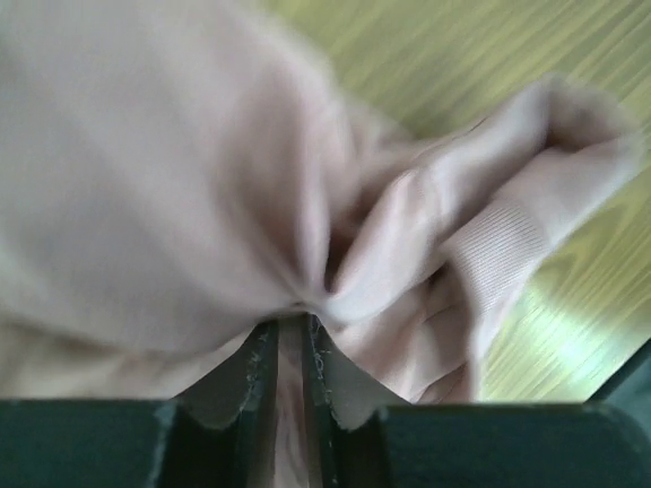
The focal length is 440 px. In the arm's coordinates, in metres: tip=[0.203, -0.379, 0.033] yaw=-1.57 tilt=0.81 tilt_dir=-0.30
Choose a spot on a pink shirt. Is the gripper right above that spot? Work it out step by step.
Pink shirt: pixel (121, 192)
Going straight down, the gripper lands at: (281, 316)
Gap right in the image ≈ -0.052 m
Gap up in the image ≈ 0.043 m
Image right, in the arm's axes = (cos(yaw), sin(yaw)) = (cos(-1.57), sin(-1.57)) = (0.001, -1.000)
Image up, in the arm's axes = (-sin(yaw), cos(yaw)) = (1.000, 0.001)
Move = gap right × image right + gap up × image up = -0.052 × (0.001, -1.000) + 0.043 × (1.000, 0.001) = (0.043, 0.052) m
Goal = tip + move = (0.203, -0.379) + (0.043, 0.052) = (0.246, -0.327) m
Length of the move = √(0.043² + 0.052²) = 0.067 m
Lined up (within 0.02 m)? 0.067 ≥ 0.02, so no
